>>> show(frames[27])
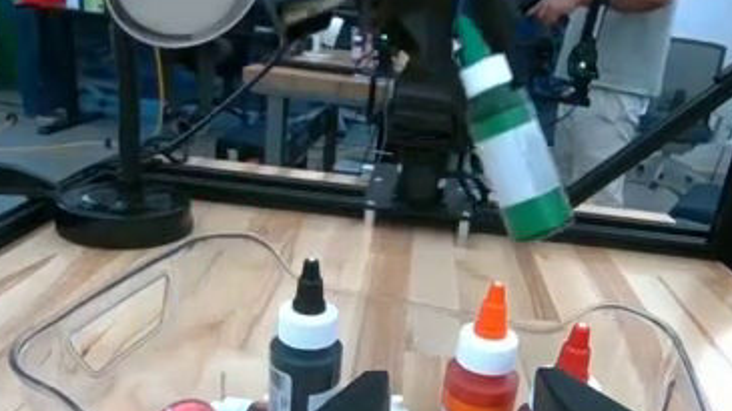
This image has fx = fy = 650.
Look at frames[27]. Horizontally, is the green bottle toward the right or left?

right

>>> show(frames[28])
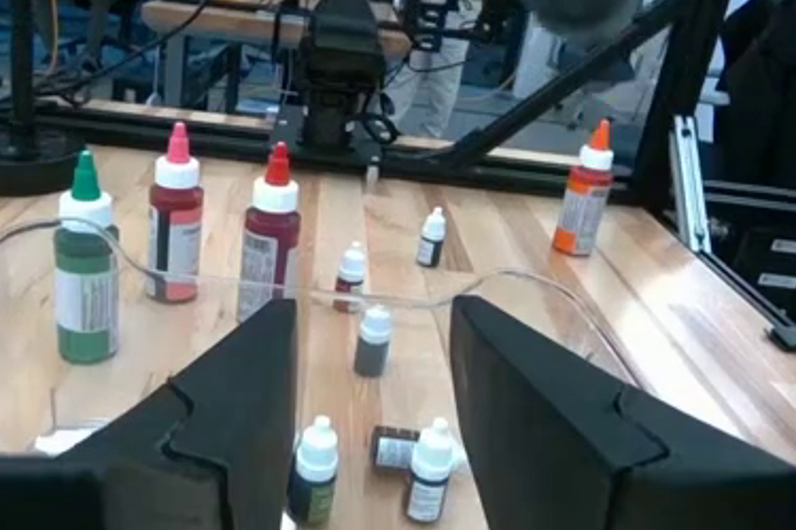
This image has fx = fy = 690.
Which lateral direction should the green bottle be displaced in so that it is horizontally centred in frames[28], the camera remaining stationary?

right

